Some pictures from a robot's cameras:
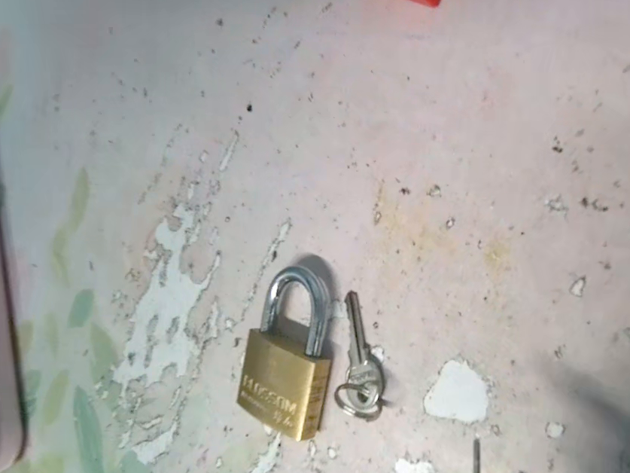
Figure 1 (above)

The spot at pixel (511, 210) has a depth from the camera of 0.134m.
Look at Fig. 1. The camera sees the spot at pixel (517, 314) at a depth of 0.129m.
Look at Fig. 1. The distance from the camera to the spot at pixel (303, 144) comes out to 0.198m.
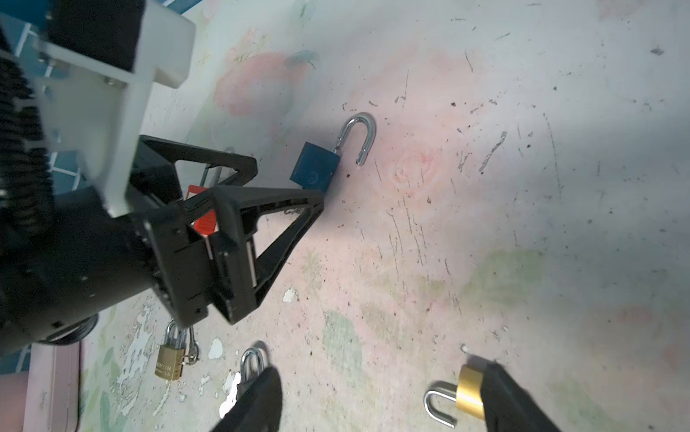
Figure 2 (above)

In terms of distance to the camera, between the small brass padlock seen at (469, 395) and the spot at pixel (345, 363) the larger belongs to the spot at pixel (345, 363).
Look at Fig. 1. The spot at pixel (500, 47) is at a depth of 0.143m.
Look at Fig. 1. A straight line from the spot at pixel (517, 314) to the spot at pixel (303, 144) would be 0.102m long.
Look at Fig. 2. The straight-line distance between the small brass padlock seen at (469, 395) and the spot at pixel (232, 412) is 0.125m.
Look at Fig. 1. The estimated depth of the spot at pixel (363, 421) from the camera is 0.165m.
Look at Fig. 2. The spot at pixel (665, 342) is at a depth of 0.116m.
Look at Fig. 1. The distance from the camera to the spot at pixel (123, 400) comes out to 0.271m.
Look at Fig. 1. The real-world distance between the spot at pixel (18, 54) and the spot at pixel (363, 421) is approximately 0.322m.
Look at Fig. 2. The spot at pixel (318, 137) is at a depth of 0.275m.
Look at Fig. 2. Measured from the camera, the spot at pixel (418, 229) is 0.197m away.
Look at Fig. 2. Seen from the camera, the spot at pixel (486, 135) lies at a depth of 0.182m.
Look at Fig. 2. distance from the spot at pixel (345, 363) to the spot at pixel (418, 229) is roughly 0.101m
